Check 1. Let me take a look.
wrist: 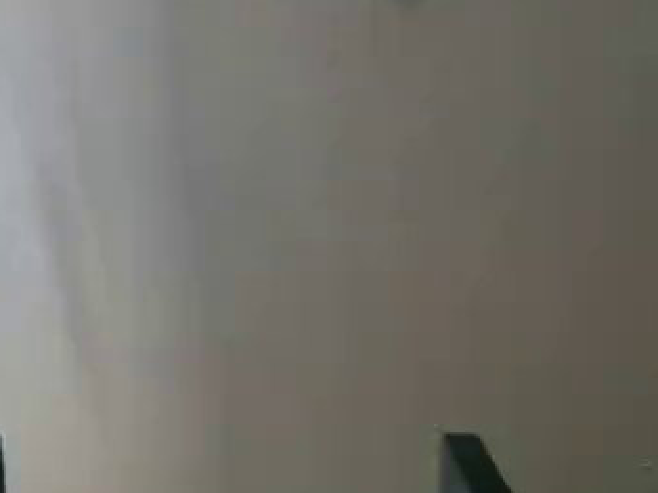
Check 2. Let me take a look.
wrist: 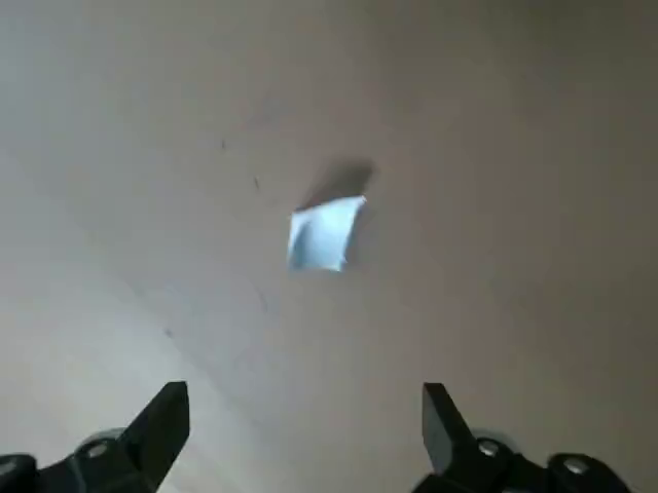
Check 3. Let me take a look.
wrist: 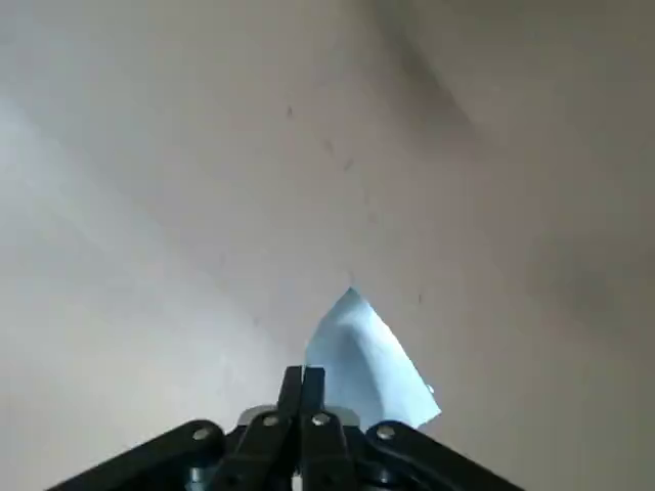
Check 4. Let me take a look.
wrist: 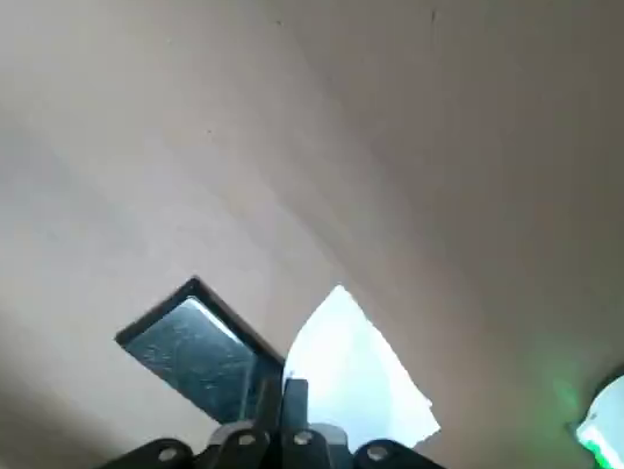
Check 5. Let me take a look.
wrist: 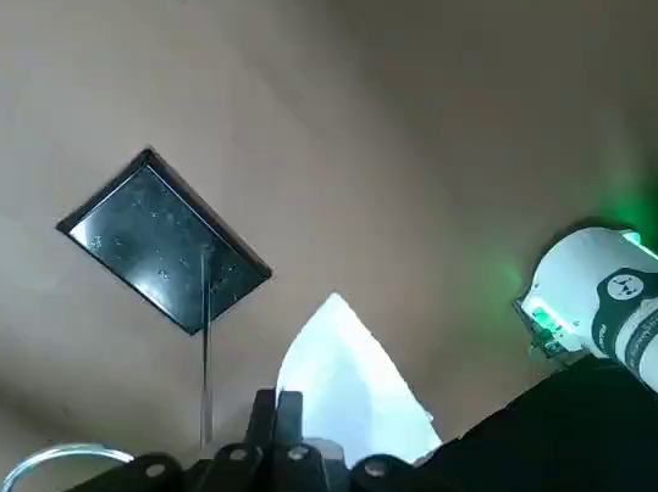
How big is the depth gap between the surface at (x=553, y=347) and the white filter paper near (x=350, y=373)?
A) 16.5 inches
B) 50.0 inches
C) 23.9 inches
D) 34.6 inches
C)

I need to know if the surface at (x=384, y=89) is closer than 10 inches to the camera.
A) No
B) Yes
A)

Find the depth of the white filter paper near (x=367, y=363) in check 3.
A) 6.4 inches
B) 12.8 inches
A)

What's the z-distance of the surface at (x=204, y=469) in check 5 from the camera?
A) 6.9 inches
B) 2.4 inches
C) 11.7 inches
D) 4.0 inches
D)

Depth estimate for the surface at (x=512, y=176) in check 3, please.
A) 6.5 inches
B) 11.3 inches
B)

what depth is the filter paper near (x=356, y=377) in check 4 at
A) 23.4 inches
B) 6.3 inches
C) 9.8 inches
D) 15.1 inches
B)

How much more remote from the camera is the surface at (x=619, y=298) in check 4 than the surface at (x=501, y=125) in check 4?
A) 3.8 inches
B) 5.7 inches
A)

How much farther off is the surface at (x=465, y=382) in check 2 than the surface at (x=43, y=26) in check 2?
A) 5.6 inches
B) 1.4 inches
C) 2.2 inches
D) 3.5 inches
D)

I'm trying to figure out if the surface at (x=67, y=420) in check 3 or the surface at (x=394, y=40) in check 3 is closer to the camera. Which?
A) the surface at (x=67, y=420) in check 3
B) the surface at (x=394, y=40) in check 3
B)

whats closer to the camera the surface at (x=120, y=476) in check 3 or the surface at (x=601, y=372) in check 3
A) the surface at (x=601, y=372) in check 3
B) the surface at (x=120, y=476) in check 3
B)

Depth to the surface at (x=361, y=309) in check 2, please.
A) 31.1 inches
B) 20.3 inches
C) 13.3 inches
C)

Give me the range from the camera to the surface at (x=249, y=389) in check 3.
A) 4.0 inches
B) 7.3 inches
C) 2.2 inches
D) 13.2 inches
D)

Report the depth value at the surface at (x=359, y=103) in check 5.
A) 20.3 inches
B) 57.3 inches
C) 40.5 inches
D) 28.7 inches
A)

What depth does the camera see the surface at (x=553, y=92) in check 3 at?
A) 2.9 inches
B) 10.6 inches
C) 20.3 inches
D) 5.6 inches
B)

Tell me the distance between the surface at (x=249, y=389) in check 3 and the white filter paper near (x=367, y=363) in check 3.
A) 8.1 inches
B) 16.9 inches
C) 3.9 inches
A)

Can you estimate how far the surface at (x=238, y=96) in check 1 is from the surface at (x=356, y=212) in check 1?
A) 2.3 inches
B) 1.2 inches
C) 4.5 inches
C)

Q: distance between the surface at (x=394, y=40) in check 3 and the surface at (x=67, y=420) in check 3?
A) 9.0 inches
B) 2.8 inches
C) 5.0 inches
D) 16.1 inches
D)

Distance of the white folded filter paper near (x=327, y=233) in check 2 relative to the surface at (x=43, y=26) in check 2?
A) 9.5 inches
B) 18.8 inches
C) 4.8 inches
A)

